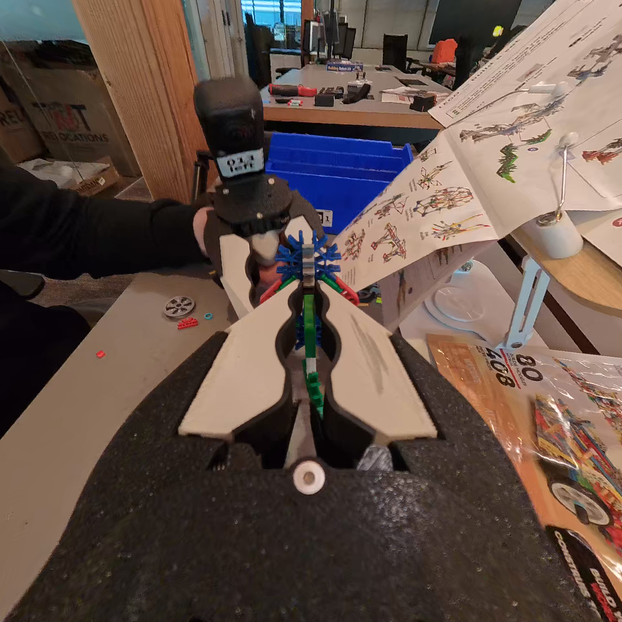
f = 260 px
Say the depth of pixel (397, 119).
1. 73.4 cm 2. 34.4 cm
1
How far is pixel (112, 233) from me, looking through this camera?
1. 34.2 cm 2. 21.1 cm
1
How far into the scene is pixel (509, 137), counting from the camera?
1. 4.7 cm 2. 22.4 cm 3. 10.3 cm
2
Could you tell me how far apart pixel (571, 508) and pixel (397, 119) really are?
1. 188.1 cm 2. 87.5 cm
2
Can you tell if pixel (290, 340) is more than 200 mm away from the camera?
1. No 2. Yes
1
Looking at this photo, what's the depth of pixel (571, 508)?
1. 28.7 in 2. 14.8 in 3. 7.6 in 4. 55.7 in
3
